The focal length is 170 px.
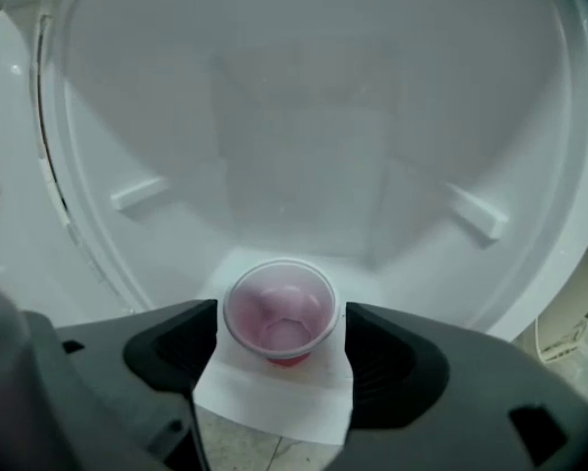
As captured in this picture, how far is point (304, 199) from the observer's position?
0.265m

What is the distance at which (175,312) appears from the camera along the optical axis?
2.31 inches

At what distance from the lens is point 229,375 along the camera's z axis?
0.176 meters

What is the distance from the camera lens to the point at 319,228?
288 millimetres

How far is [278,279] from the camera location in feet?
0.347

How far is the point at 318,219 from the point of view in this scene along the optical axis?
279mm

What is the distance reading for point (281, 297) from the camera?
107mm
